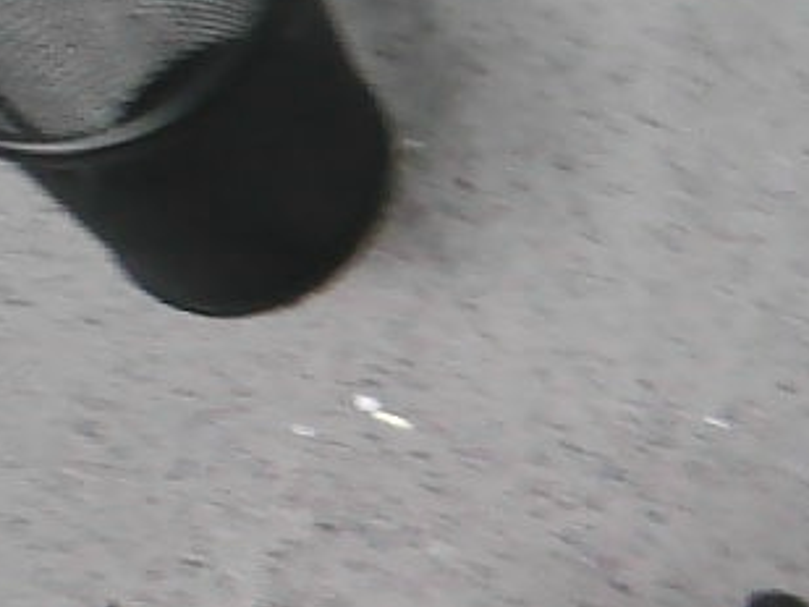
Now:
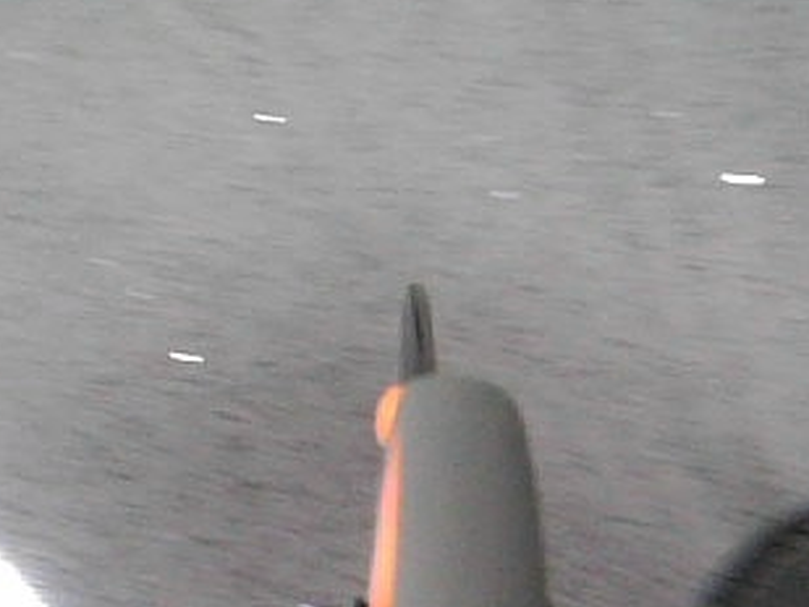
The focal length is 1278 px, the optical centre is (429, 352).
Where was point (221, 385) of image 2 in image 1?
out of view
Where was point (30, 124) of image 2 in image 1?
out of view
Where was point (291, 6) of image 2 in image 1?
out of view
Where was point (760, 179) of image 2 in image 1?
out of view
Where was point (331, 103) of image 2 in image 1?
out of view
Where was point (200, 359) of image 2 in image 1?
out of view
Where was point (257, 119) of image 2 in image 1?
out of view
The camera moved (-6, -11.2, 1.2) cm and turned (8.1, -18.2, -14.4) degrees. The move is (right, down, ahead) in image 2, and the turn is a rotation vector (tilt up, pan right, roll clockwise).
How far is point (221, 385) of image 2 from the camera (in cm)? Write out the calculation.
Match in image 1: out of view, so can't triangulate
Estimated depth ≈ 48.9 cm
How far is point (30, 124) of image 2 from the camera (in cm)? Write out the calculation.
Match in image 1: out of view, so can't triangulate
Estimated depth ≈ 62.0 cm
